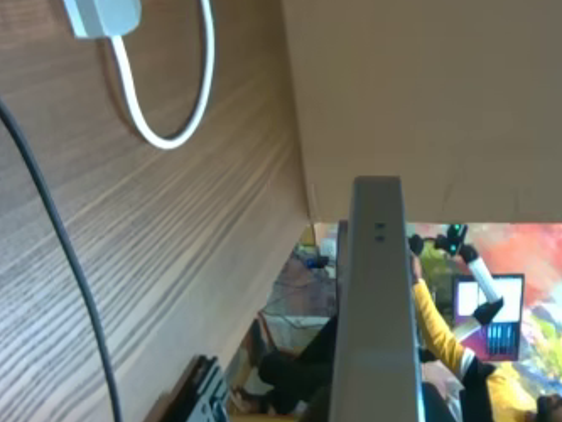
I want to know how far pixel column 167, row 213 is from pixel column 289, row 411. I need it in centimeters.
186.9 centimetres
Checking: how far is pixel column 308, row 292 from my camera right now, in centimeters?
265.8 centimetres
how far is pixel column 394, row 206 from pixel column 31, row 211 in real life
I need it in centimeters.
32.3 centimetres
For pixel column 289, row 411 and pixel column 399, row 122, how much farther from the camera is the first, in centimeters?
141.7 centimetres
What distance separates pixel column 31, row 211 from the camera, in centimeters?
38.4 centimetres
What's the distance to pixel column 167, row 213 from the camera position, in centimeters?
53.4 centimetres
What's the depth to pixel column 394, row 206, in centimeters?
11.8 centimetres
